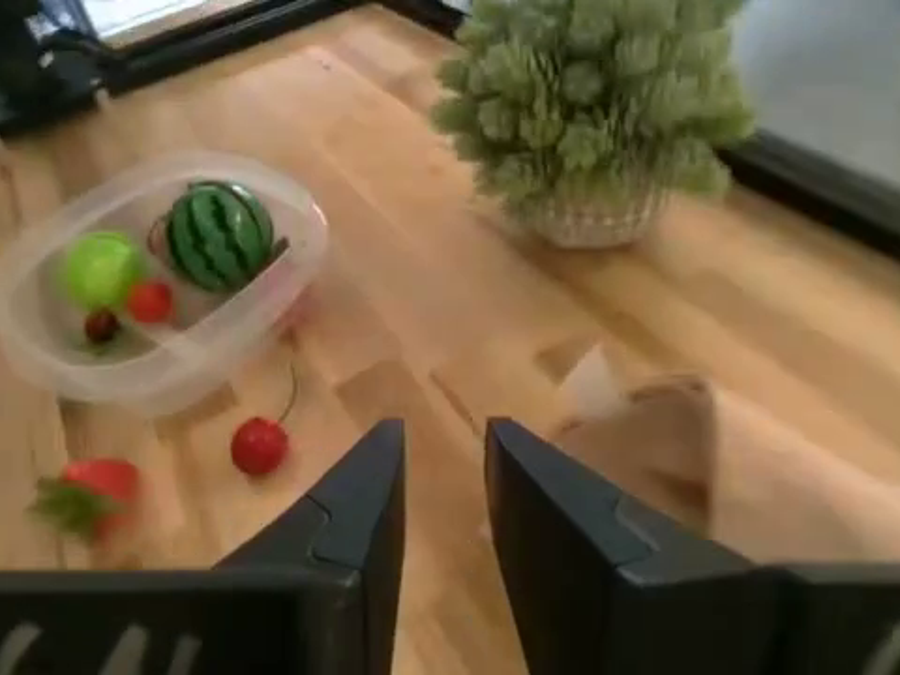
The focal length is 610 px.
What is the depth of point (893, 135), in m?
0.369
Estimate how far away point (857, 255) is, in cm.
31.6
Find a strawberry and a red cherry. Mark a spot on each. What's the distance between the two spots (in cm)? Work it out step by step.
Strawberry: at (85, 503), depth ≈ 26.5 cm
Red cherry: at (259, 439), depth ≈ 28.0 cm
Offset across the image ≈ 7.8 cm
Depth offset = 28.0 - 26.5 = 1.5 cm
Total distance = √(offset across the image² + depth offset²) = √(7.8² + 1.5²) = 7.9 cm
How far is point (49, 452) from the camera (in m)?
0.309
